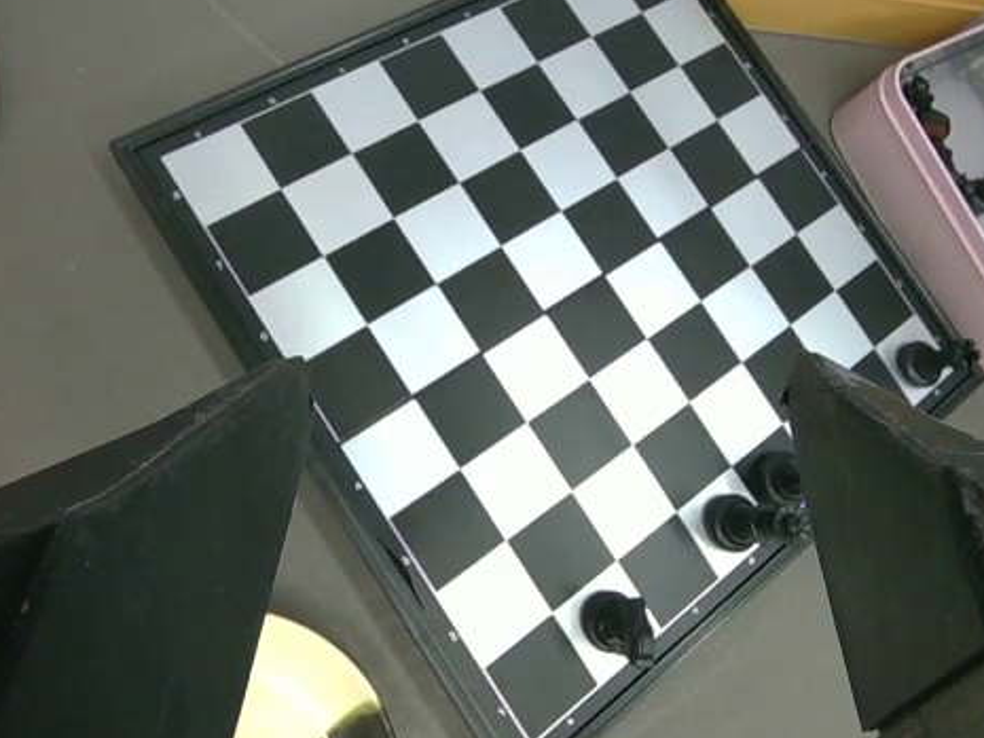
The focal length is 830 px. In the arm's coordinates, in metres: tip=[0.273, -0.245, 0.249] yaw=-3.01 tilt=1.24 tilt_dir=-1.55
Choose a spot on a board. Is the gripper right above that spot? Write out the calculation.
Board: pixel (544, 227)
Where the gripper would land: (399, 487)
Error right in the image ≈ 0.060 m
Error up in the image ≈ 0.121 m
Image right, in the arm's axes = (cos(yaw), sin(yaw)) = (cos(-3.01), sin(-3.01)) = (-0.991, -0.131)
Image up, in the arm's axes = (-sin(yaw), cos(yaw)) = (0.131, -0.991)
Move = error right · image right + error up · image up = 0.060 · (-0.991, -0.131) + 0.121 · (0.131, -0.991) = (-0.044, -0.128) m
Target = tip + move = (0.273, -0.245) + (-0.044, -0.128) = (0.229, -0.373) m
Length of the move = √((-0.044)² + (-0.128)²) = 0.135 m
Lined up (within 0.02 m)? 0.135 ≥ 0.02, so no
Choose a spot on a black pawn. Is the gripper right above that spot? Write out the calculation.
Black pawn: pixel (616, 624)
Where the gripper would land: (399, 487)
Error right in the image ≈ 0.088 m
Error up in the image ≈ -0.052 m
Image right, in the arm's axes = (cos(yaw), sin(yaw)) = (cos(-3.01), sin(-3.01)) = (-0.991, -0.131)
Image up, in the arm's axes = (-sin(yaw), cos(yaw)) = (0.131, -0.991)
Move = error right · image right + error up · image up = 0.088 · (-0.991, -0.131) + (-0.052) · (0.131, -0.991) = (-0.094, 0.040) m
Target = tip + move = (0.273, -0.245) + (-0.094, 0.040) = (0.179, -0.205) m
Length of the move = √((-0.094)² + 0.040²) = 0.102 m
Lined up (within 0.02 m)? 0.102 ≥ 0.02, so no
